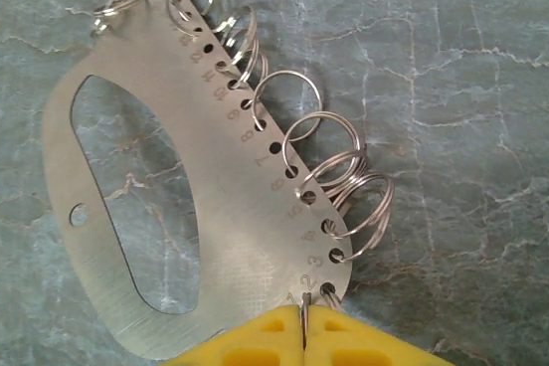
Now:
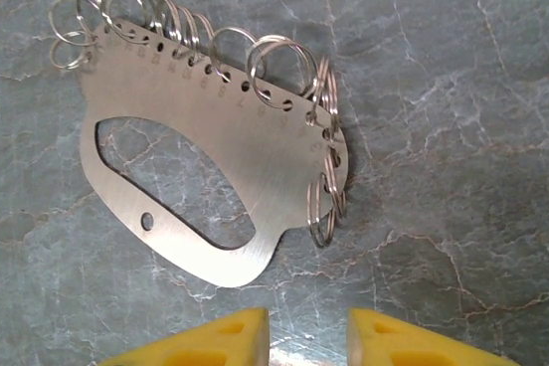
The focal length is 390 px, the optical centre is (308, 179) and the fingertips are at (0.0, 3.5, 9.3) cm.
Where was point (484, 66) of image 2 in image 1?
out of view
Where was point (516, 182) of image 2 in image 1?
out of view
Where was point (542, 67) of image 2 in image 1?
out of view
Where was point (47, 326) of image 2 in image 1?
[44, 322]
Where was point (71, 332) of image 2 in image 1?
[68, 336]
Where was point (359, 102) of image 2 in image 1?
[430, 182]
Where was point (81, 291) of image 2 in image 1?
[83, 297]
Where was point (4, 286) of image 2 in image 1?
[5, 267]
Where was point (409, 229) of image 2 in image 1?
[464, 343]
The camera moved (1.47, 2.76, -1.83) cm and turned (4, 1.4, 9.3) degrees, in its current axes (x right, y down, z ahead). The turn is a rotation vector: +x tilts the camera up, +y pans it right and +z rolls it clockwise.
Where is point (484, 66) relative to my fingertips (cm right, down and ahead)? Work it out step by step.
Match in image 1: out of view, so can't triangulate
Depth by eye ~ 10.9 cm
Right of the camera = (x - centre x) * depth / focal length = (484 - 308) * 10.9 / 390 = 4.9 cm
Down from the camera = (y - centre y) * depth / focal length = (66 - 179) * 10.9 / 390 = -3.2 cm
Offset = (right, down, depth) - fingertips = (4.9, -3.2, 10.9) - (0.0, 3.5, 9.3) = (4.9, -6.7, 1.6) cm
Would the fingertips close on that exact spot? no
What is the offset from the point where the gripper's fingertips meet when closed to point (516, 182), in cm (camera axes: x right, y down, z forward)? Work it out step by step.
Match in image 1: out of view, so can't triangulate
Depth by eye ~ 10.4 cm
Right of the camera = (x - centre x) * depth / focal length = (516 - 308) * 10.4 / 390 = 5.5 cm
Down from the camera = (y - centre y) * depth / focal length = (182 - 179) * 10.4 / 390 = 0.1 cm
Offset = (right, down, depth) - fingertips = (5.5, 0.1, 10.4) - (0.0, 3.5, 9.3) = (5.5, -3.4, 1.1) cm
Would the fingertips close on that exact spot? no
